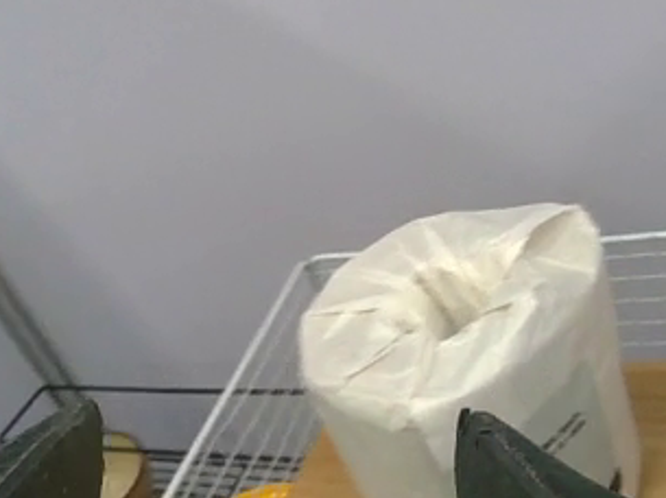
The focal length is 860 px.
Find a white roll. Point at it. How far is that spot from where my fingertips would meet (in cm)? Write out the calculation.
Where the fingertips would meet: at (273, 429), depth ≈ 14.9 cm
White roll: at (483, 311), depth ≈ 26.4 cm
Ahead = object depth - fingertip depth = 26.4 - 14.9 = 11.5 cm
Right of the fingertips ≈ 6.3 cm
Down from the fingertips ≈ -2.3 cm
Straight-line distance = √(ahead² + right² + down²) = √(11.5² + 6.3² + (-2.3)²) = 13.3 cm
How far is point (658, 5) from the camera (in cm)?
49.5
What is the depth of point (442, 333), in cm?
28.0
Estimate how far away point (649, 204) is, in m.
0.580
